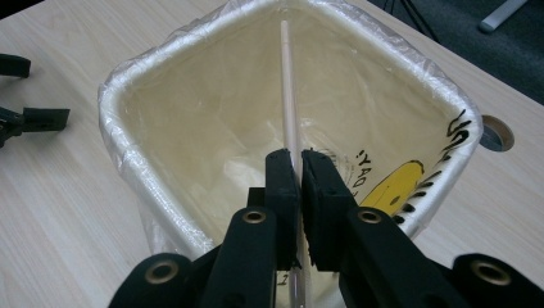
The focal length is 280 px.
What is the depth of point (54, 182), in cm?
27.4
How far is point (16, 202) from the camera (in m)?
0.265
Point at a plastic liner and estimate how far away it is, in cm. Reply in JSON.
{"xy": [121, 148], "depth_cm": 12.9}
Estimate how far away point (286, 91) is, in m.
0.121
